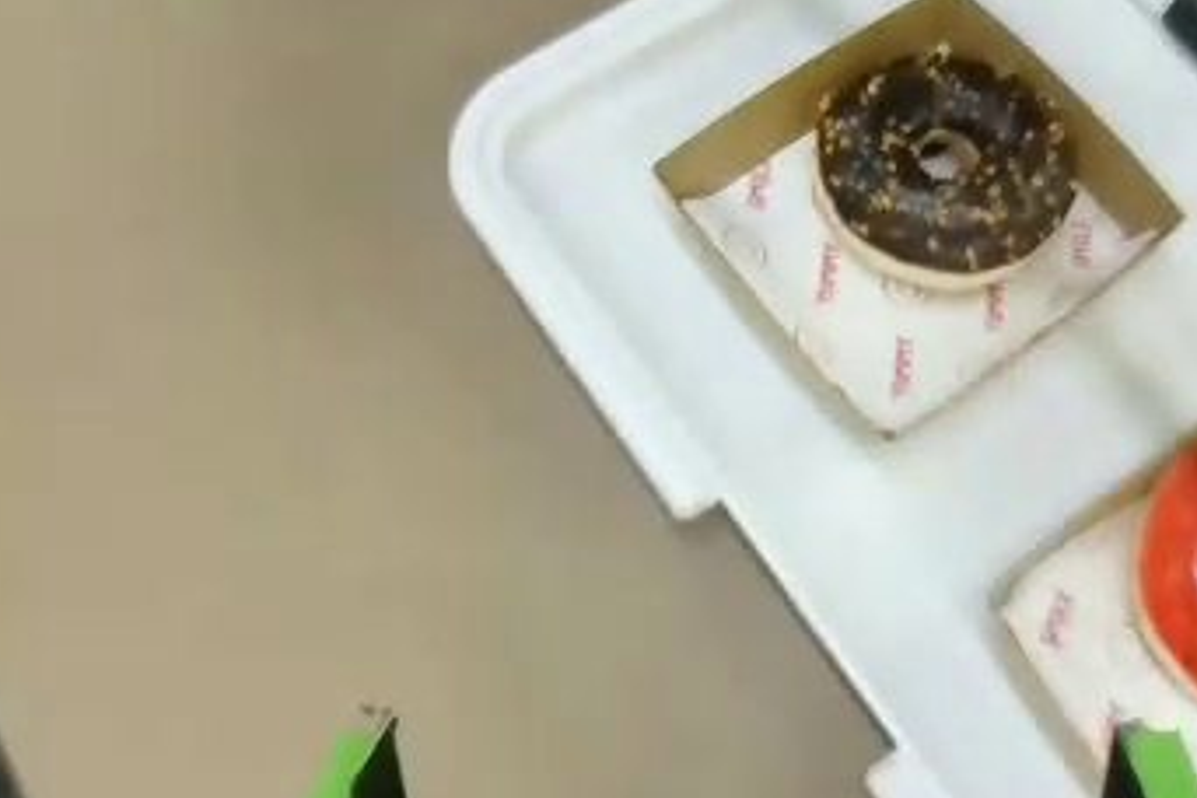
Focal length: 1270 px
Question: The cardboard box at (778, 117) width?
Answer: Approx. 0.141 metres

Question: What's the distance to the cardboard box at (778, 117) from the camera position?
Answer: Approx. 0.454 metres

